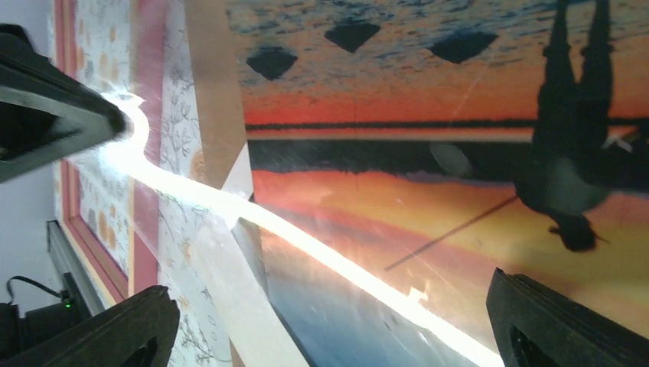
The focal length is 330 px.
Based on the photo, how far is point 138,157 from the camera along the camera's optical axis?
1.044ft

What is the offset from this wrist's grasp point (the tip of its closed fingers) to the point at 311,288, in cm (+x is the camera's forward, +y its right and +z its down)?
(6.1, -0.9, 1.5)

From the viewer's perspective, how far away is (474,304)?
10.5 cm

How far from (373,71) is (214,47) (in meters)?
0.124

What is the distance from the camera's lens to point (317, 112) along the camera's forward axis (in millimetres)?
146

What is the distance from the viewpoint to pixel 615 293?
0.081 metres

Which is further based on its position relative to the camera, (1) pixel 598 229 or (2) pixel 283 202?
(2) pixel 283 202

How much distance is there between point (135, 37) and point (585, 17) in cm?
34.4

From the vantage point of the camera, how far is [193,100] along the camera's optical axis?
234mm

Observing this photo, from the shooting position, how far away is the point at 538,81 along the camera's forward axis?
3.50 inches

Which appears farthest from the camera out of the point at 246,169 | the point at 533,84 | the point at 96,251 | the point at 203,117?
the point at 96,251

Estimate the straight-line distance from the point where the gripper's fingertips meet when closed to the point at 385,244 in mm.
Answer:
39

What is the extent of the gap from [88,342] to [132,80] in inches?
12.54

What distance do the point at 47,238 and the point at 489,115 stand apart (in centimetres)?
94.7

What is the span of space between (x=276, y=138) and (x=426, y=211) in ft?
0.280

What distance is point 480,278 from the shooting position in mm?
103

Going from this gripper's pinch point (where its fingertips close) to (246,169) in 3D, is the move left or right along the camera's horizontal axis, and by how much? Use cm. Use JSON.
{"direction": "left", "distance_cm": 4.7}

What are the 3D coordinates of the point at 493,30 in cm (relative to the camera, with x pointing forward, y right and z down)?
(9.6, 4.9, -4.6)

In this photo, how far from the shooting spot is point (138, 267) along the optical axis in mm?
296

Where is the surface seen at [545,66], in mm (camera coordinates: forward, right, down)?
(88, 59, -32)

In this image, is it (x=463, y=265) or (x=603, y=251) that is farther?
(x=463, y=265)

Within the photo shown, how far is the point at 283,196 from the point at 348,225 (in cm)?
4.2

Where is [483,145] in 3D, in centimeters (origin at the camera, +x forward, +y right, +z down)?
(10.0, 4.8, -1.2)

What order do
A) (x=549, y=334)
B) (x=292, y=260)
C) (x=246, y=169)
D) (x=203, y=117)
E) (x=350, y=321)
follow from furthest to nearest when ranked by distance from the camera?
(x=203, y=117)
(x=246, y=169)
(x=292, y=260)
(x=350, y=321)
(x=549, y=334)

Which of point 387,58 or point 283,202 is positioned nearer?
point 387,58

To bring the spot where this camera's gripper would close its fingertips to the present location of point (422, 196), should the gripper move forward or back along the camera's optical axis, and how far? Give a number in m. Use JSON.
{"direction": "forward", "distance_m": 0.019}

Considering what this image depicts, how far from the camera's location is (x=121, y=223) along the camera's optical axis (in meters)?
0.375
